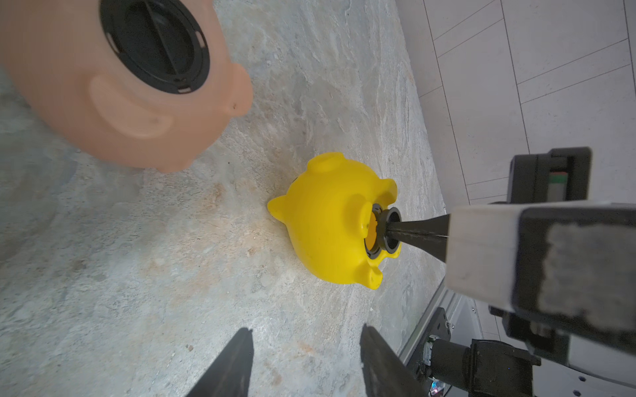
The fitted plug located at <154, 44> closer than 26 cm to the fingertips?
yes
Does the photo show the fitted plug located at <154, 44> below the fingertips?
no
